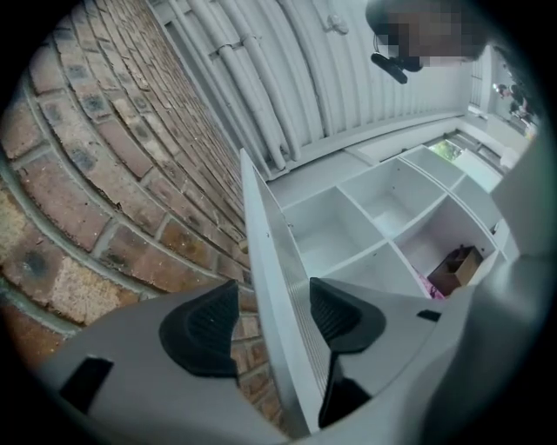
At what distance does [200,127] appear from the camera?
0.406 meters

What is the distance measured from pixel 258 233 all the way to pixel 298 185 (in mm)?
1079

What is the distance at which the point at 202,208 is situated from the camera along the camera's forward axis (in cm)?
26.0

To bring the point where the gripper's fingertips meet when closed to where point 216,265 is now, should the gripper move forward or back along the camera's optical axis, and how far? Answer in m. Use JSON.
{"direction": "forward", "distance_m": 0.116}

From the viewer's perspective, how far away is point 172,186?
192 mm

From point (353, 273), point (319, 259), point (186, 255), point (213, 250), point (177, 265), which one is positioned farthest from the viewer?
point (319, 259)

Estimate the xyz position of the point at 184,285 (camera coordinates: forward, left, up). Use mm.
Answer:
(141, 122, -87)

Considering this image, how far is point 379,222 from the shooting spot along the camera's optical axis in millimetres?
589

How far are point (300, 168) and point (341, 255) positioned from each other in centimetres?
102.4

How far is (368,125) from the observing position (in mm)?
1197

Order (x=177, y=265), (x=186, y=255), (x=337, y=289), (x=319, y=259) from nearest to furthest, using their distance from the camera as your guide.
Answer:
(x=337, y=289), (x=177, y=265), (x=186, y=255), (x=319, y=259)

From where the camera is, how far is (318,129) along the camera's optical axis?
1231 mm

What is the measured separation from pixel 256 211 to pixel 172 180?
0.181m

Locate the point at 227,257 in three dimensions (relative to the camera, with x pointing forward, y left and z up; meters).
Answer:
(0.275, 0.110, -0.084)

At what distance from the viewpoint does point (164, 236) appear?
0.475 ft

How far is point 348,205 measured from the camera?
48.9 cm

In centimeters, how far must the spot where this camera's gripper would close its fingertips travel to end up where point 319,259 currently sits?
53.9

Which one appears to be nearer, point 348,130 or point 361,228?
point 361,228

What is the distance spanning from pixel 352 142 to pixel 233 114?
4.022 feet

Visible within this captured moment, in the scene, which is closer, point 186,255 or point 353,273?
point 186,255

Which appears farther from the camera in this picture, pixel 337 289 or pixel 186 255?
pixel 186 255

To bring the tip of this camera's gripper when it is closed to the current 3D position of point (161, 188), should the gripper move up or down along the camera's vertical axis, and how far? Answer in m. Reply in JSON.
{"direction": "up", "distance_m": 0.104}

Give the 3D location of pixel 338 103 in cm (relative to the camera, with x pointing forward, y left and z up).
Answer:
(105.0, -66.1, 124.7)

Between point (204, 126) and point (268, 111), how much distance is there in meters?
0.730

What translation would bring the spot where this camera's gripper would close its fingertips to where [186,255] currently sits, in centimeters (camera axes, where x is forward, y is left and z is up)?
(6.0, 14.3, 0.1)

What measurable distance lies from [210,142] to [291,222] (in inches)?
19.80

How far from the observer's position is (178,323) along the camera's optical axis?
0.128 ft
